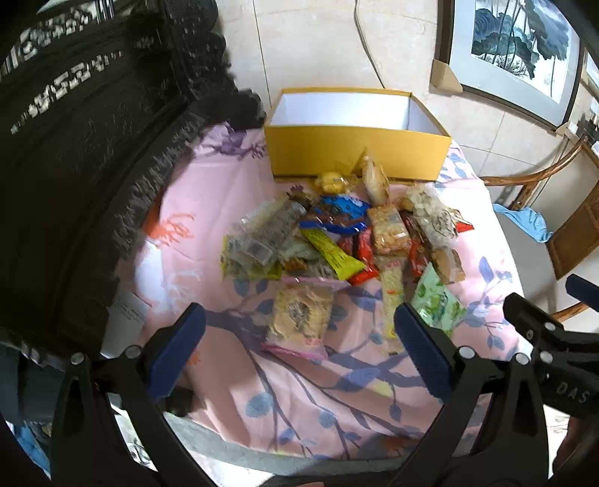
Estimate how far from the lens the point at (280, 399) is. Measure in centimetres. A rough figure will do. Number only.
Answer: 23
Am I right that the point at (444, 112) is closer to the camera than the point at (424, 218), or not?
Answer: no
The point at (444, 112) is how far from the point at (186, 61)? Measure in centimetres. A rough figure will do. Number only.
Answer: 76
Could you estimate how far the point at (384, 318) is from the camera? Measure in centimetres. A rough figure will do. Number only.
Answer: 27
